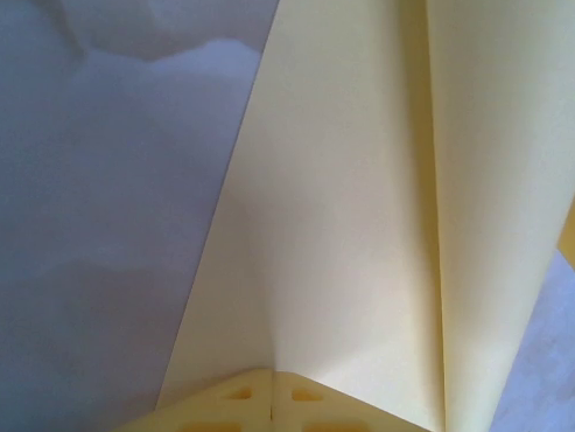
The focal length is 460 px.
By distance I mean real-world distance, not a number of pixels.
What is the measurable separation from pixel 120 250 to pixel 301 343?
1.73 inches

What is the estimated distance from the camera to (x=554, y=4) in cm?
9.1

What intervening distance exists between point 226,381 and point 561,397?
169 mm

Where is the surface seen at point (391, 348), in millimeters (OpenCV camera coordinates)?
(25, 31, 109)

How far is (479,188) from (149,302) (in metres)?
0.069

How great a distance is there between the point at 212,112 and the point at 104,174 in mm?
17

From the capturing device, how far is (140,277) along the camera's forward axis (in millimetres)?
68

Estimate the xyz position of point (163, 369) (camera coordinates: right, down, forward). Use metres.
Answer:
(-0.021, 0.026, 0.078)

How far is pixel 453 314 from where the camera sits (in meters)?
0.111

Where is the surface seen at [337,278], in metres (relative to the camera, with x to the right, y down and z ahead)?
(0.010, 0.012, 0.091)

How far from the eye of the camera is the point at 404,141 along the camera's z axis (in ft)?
0.278

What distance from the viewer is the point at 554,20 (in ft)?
0.303

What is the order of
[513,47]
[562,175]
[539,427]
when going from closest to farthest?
[513,47], [562,175], [539,427]

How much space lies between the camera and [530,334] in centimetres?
14.8

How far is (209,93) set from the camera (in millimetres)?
63

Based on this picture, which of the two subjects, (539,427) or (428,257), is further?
(539,427)

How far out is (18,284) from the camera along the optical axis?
59mm

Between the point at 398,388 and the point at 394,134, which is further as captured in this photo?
the point at 398,388

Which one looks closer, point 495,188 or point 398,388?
point 495,188

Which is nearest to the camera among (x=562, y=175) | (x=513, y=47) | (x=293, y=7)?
(x=293, y=7)

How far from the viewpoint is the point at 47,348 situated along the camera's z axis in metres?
0.065

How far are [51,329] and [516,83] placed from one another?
0.094 metres
